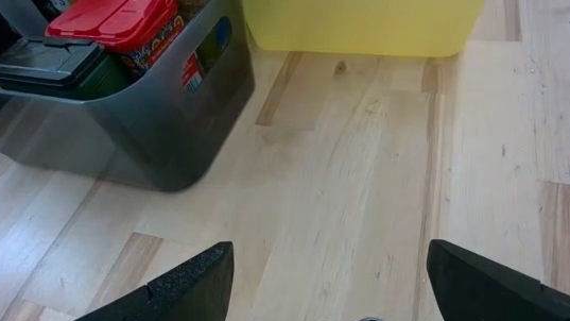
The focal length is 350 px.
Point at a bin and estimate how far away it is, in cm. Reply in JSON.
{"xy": [140, 137], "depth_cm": 17.9}
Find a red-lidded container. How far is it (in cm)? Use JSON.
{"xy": [135, 26], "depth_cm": 17.1}
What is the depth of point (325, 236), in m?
0.185
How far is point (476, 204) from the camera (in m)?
0.183
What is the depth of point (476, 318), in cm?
8.2
